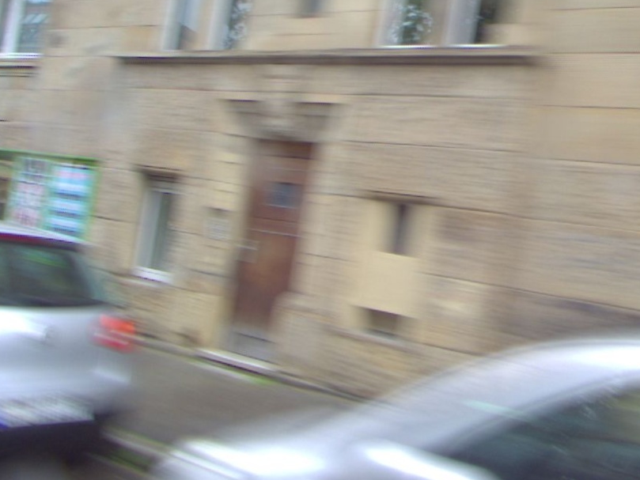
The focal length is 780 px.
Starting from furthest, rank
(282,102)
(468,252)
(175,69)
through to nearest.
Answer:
(175,69) → (282,102) → (468,252)

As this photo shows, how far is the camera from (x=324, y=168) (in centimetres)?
835

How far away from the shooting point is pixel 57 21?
1224 centimetres

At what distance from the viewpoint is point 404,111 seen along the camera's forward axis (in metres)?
7.62

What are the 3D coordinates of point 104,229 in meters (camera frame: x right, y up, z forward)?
(-2.63, 0.11, 10.56)

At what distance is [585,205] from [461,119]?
148 cm

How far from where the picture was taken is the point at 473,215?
6.96m

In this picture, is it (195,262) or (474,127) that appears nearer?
(474,127)

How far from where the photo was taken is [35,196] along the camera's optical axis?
11560mm

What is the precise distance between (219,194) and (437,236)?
10.3 ft

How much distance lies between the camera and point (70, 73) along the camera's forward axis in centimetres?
1178

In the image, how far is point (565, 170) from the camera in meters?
6.55

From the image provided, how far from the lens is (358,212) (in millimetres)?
7870

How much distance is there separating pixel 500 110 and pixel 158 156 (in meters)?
4.66

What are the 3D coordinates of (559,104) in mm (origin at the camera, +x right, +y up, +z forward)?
(2120, 1163, 6723)

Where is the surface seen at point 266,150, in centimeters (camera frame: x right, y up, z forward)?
(-56, 97, 920)

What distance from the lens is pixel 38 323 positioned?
15.1 ft

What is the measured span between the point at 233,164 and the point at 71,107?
11.1 feet

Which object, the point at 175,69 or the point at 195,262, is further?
the point at 175,69

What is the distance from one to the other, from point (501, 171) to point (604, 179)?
93 centimetres

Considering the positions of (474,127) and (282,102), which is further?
(282,102)

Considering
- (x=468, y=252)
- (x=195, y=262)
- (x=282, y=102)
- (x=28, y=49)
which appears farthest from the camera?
(x=28, y=49)

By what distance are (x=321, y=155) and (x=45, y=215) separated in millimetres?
4615
